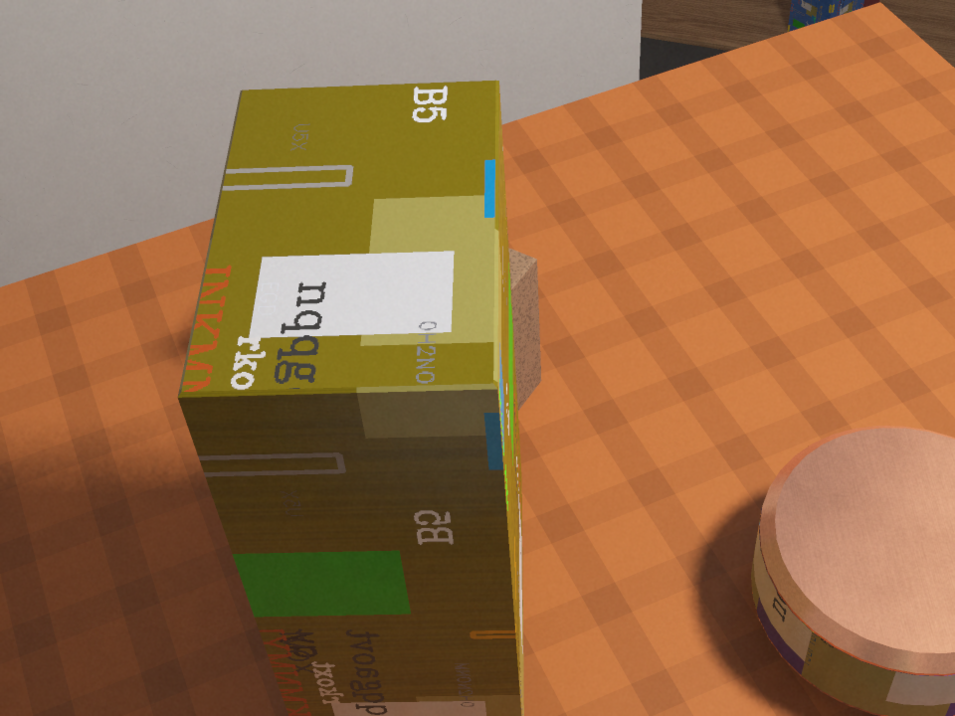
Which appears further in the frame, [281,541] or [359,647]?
[359,647]

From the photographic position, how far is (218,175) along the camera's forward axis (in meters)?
0.843

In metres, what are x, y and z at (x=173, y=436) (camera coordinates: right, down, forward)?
(-0.106, 0.027, 0.477)

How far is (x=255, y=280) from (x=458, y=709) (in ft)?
0.470

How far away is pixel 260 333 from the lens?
281 mm

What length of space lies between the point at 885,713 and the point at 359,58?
0.553m

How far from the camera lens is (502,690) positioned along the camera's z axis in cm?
36.2

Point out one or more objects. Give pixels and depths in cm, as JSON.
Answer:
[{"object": "box", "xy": [367, 396], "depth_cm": 27.1}]

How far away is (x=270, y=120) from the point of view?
12.85 inches

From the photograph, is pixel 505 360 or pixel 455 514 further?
pixel 505 360

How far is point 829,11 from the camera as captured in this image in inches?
69.51

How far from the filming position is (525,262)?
0.436 meters

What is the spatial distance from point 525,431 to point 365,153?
0.572 ft

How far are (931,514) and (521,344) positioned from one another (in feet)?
0.457

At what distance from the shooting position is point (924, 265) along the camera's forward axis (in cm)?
51.0

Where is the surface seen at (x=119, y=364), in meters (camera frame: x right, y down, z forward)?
(-0.131, 0.002, 0.500)

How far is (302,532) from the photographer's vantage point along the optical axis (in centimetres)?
30.7
